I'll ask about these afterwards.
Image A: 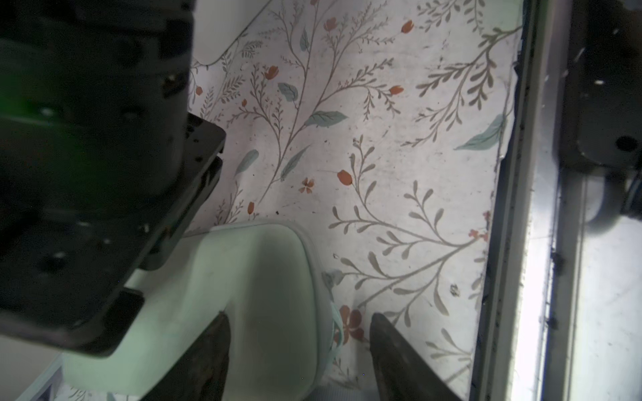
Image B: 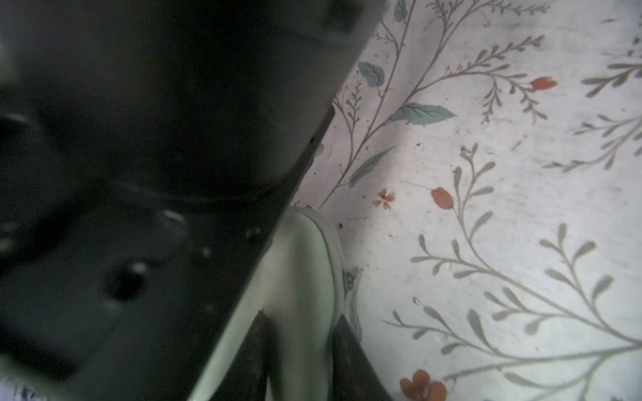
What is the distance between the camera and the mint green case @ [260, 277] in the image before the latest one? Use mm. 112
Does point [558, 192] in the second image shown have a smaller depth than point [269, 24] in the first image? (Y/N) Y
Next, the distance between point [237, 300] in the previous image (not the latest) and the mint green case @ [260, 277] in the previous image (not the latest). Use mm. 16
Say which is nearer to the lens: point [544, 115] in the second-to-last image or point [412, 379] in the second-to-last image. point [412, 379] in the second-to-last image
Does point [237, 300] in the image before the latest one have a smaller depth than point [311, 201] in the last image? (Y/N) Y
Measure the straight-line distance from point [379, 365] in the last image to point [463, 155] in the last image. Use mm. 97
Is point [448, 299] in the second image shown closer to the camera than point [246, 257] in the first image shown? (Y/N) Y
